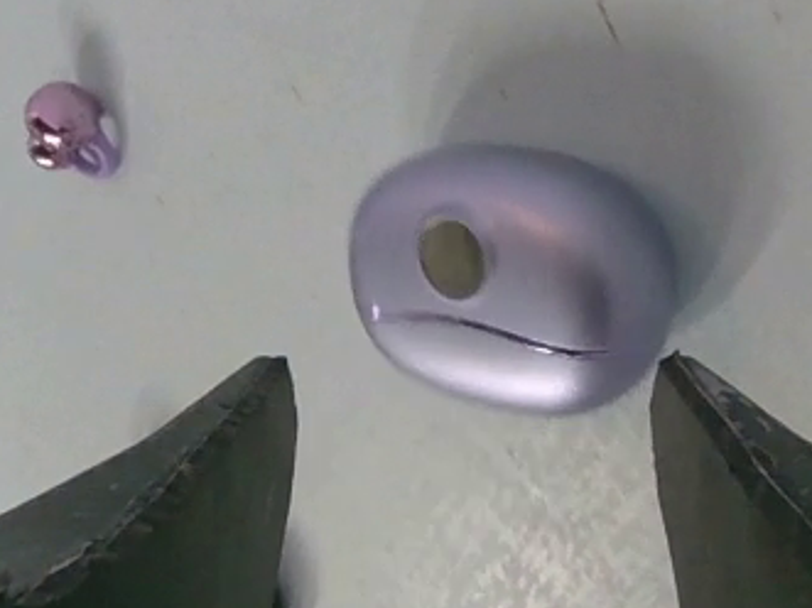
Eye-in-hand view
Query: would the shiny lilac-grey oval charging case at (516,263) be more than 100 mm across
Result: nope
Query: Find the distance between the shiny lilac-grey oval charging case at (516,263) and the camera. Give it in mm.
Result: 172
